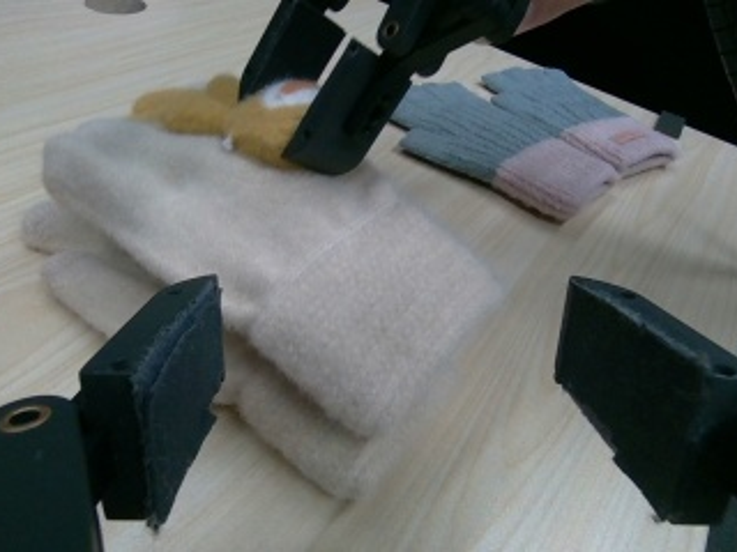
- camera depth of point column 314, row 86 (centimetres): 16.5
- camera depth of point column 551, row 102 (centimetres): 39.3
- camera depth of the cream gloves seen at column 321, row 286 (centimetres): 14.7
